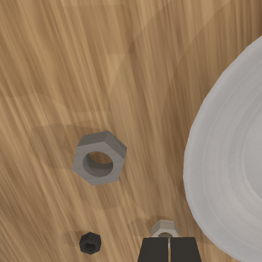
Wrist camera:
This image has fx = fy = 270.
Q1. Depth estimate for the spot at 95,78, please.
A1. Its depth is about 5.7in.

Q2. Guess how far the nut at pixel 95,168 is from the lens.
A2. Looks like 6.3in.

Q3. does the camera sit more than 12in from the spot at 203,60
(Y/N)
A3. N

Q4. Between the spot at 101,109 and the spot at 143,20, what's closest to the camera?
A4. The spot at 143,20 is closest.

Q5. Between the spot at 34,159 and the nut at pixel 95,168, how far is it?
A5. Straight line: 1.5in.

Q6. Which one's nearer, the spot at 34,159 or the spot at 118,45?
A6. Going with the spot at 118,45.

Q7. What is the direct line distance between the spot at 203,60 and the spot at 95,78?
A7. I'd say 2.2in.

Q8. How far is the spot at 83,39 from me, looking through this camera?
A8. Roughly 5.4in from the viewpoint.

